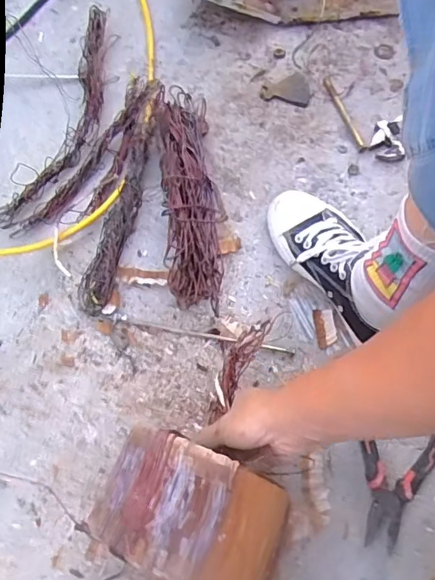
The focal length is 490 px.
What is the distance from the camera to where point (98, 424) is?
0.549 meters

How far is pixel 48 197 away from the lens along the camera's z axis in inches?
25.37

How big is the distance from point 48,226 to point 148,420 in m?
0.277

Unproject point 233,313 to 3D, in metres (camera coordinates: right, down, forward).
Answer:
(0.020, 0.029, 0.607)

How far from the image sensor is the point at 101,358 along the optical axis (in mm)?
575

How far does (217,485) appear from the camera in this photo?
38.6 centimetres

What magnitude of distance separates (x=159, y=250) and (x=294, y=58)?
0.397 metres

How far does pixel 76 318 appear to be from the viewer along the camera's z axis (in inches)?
23.27

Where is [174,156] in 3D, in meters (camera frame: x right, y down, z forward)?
(-0.053, -0.165, 0.606)

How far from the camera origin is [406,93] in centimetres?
39.3

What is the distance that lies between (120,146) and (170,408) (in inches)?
14.17

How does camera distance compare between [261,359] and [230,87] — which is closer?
[261,359]

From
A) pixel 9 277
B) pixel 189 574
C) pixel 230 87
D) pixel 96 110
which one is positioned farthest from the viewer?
pixel 230 87

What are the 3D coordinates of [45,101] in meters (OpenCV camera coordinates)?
(-0.249, -0.272, 0.704)

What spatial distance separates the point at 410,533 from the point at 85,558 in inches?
13.42

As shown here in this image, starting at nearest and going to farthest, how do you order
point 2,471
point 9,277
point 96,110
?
point 2,471 < point 9,277 < point 96,110

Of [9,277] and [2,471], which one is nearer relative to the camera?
[2,471]

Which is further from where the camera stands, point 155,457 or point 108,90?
point 108,90

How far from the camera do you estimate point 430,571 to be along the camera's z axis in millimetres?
504

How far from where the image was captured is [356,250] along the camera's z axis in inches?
21.65

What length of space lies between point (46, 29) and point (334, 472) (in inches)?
29.97

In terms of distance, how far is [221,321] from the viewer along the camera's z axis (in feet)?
1.962

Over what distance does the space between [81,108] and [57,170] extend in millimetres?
91
